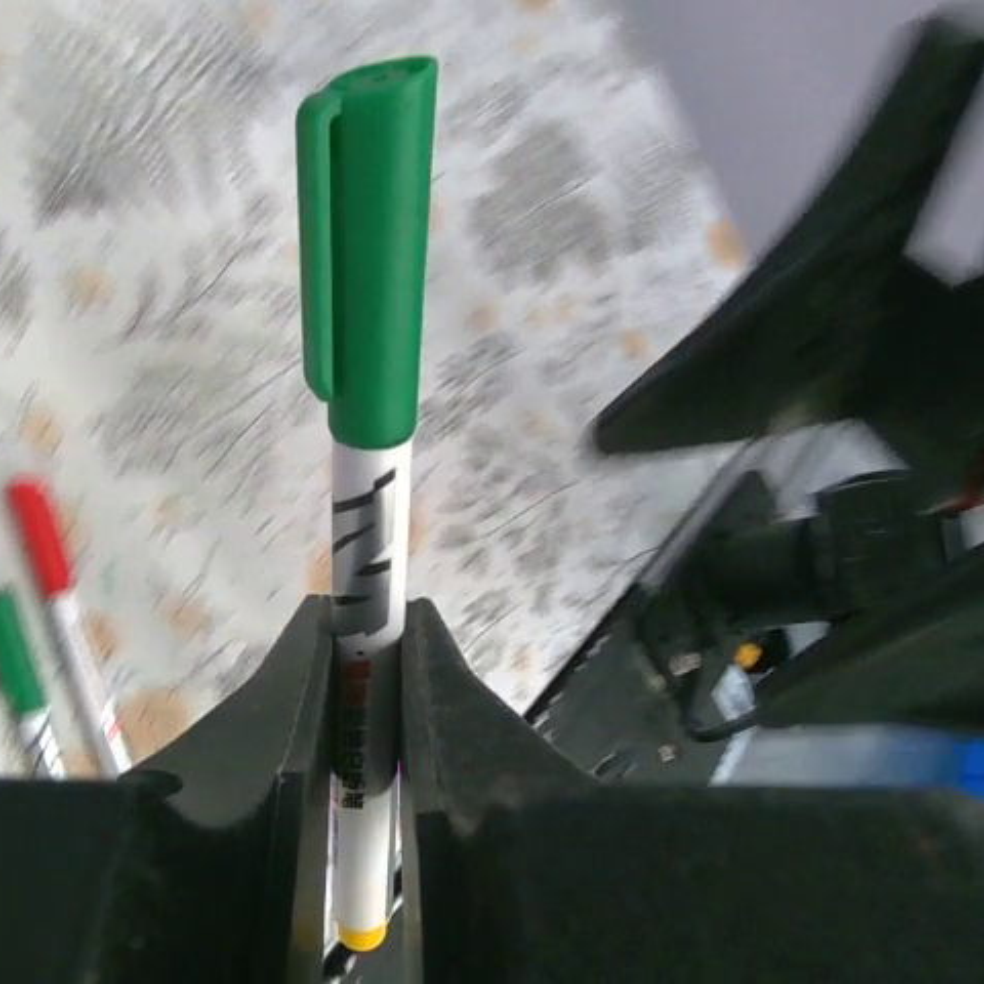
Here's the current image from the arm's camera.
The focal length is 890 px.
The dark green pen cap near (363, 121): how wide?
Answer:
1.3cm
Along whichever side is longest, how long is the dark green pen cap near (363, 121)?
Answer:
4.0cm
How far would I have to move to get from the red cap near (31, 503) to the dark green pen cap near (363, 121) in a straight line?
Answer:
24.8cm
